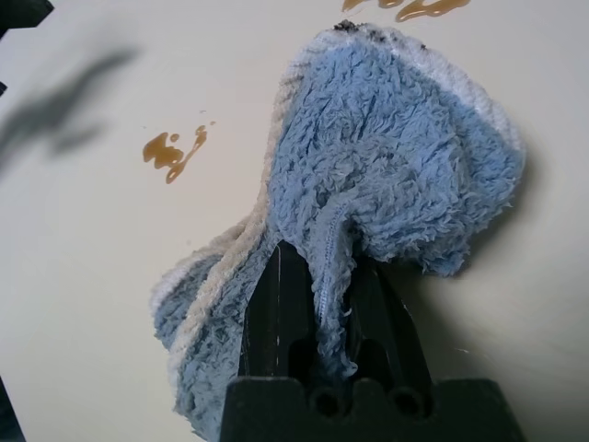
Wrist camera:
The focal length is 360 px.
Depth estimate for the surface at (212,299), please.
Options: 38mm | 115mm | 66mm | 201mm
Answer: 115mm
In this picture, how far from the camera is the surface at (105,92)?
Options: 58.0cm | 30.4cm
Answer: 30.4cm
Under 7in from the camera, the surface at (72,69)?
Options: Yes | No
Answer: No
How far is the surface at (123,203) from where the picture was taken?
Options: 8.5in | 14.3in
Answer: 8.5in
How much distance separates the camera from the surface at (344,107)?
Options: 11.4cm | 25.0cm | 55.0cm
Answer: 11.4cm
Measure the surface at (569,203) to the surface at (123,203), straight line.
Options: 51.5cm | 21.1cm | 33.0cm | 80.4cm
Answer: 21.1cm
